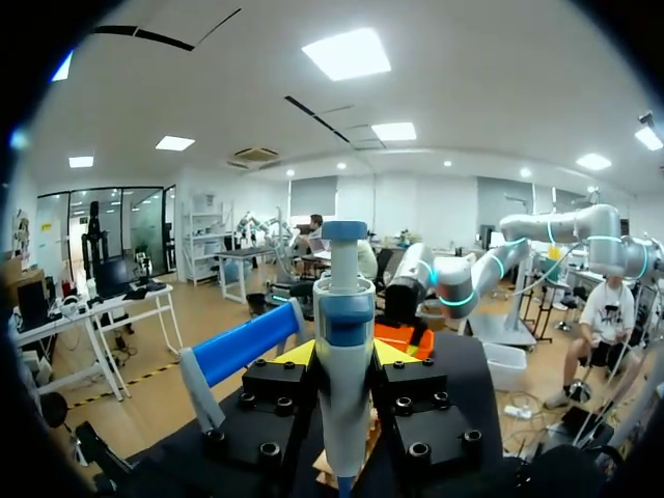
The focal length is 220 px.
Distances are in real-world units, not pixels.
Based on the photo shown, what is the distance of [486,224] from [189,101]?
611.1 cm

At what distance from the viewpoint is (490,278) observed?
0.566 m

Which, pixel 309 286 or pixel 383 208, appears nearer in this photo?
pixel 309 286

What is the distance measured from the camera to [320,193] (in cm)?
605.6

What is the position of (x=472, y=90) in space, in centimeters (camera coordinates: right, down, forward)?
(131.9, -170.2, 143.5)

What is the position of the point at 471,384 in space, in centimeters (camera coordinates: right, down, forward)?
(38.7, 37.7, 49.7)

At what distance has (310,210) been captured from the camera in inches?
246.58

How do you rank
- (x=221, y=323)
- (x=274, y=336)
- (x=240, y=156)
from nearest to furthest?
(x=274, y=336) → (x=221, y=323) → (x=240, y=156)

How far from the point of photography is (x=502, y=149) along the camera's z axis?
2.684 meters

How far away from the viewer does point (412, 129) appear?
266.2 centimetres

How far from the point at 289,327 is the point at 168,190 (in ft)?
19.318

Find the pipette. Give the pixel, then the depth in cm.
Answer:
(342, 353), 8.2 cm

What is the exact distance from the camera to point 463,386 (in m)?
0.499

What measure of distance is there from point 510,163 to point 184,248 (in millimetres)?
6842

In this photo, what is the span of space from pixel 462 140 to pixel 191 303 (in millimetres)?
5077

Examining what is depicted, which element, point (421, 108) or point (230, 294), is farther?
point (230, 294)

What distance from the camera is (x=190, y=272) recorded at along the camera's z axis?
3935 mm

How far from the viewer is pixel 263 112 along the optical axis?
216.6cm
